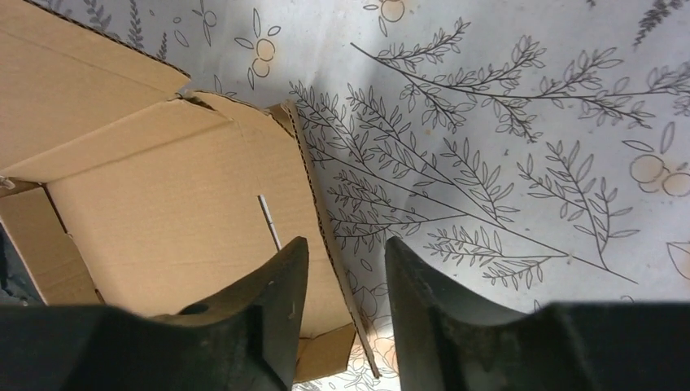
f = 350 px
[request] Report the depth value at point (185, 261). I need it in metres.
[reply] 0.226 m
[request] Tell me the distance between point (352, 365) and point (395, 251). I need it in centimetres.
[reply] 11.3 cm
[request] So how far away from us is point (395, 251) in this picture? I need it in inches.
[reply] 4.7 in
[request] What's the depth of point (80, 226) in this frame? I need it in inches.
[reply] 10.2 in
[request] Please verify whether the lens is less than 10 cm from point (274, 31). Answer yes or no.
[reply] no
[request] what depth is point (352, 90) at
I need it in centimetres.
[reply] 14.4 cm
